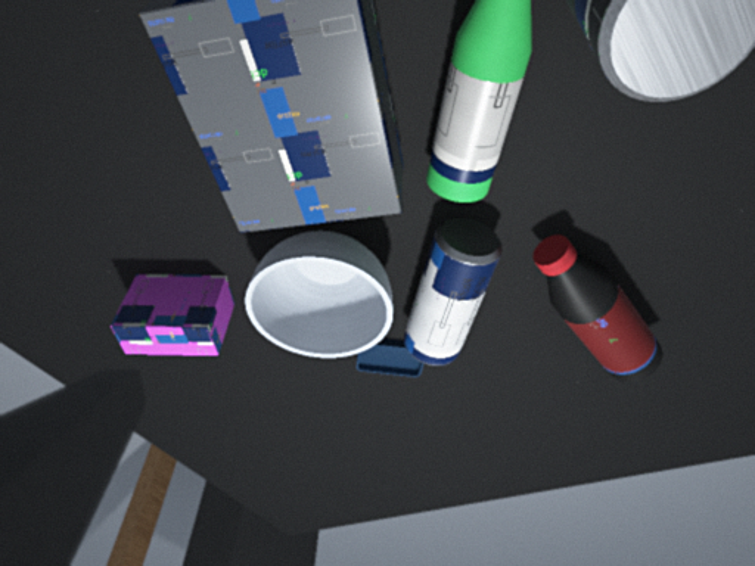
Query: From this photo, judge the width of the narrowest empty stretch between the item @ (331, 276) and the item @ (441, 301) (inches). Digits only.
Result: 1.0
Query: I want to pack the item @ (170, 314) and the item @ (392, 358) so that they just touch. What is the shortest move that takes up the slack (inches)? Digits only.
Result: 5.0
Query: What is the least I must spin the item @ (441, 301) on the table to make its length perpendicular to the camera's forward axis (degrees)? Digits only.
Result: 81
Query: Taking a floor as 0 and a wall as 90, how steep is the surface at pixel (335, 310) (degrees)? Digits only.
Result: 56
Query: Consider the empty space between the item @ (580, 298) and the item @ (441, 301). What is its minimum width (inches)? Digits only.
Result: 1.1
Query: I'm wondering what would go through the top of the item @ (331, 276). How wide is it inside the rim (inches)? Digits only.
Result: 4.3
